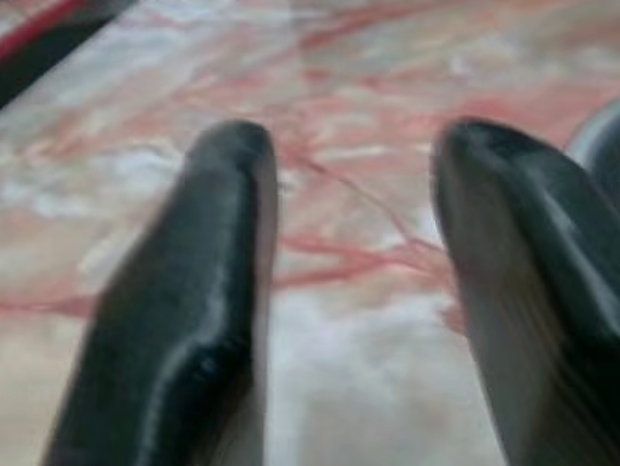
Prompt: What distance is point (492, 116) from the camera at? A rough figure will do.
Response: Somewhere near 301 millimetres.

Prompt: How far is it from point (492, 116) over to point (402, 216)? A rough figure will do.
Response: About 88 millimetres.

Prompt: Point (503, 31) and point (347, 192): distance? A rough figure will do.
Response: The distance is about 196 millimetres.

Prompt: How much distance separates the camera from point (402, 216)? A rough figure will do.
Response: Somewhere near 245 millimetres.

